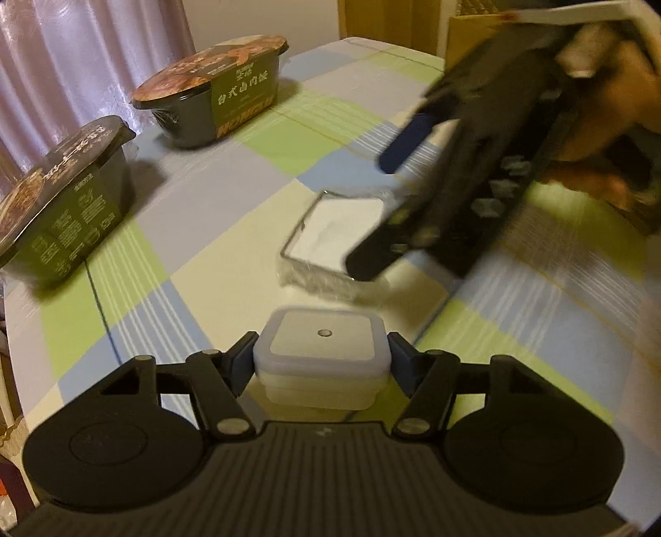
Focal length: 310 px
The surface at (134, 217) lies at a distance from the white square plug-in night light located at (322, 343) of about 24.9 cm.
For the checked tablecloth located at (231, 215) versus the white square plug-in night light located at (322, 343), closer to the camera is the white square plug-in night light.
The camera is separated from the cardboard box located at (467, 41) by 26.3 cm.
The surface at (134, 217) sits 26.7 cm from the camera.
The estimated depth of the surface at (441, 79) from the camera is 16.9 cm.
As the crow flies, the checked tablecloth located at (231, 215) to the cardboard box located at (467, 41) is 32.9 cm.
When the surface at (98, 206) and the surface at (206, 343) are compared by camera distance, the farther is the surface at (98, 206).
